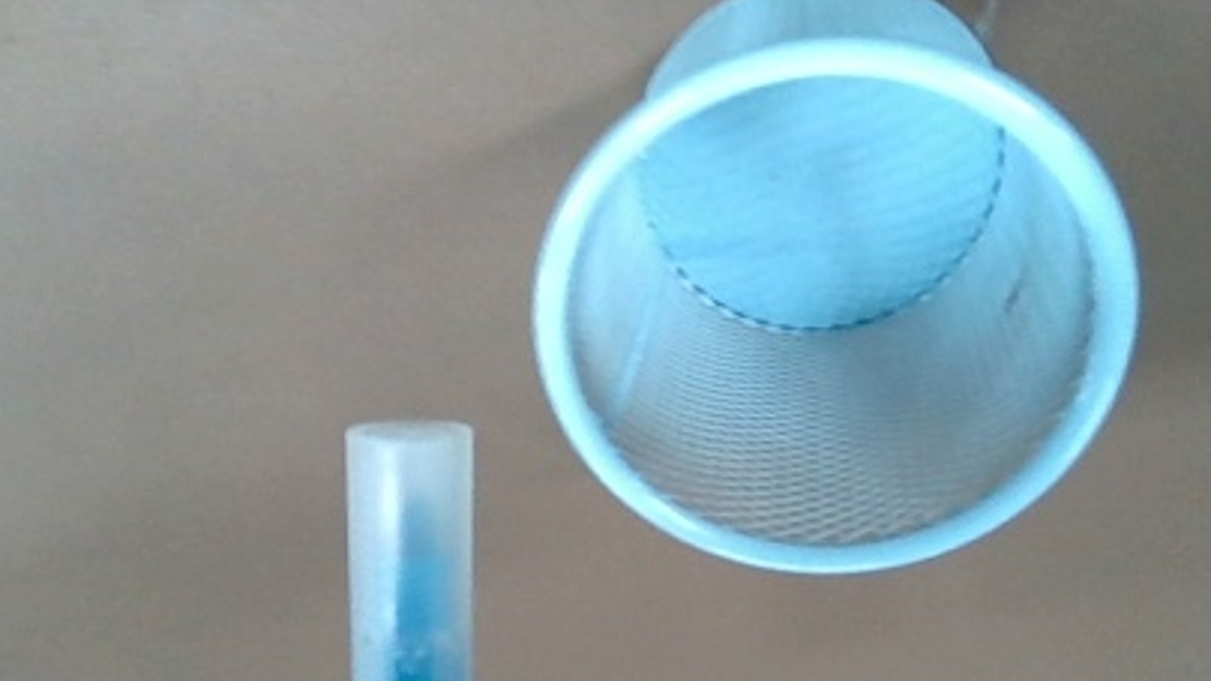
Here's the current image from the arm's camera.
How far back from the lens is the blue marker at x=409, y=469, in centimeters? 12.8 centimeters, roughly.
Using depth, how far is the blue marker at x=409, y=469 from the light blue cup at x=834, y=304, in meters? About 0.172 meters.
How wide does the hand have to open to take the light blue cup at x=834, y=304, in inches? About 3.5 inches across.
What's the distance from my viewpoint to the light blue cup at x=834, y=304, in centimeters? The depth is 27.1 centimeters.
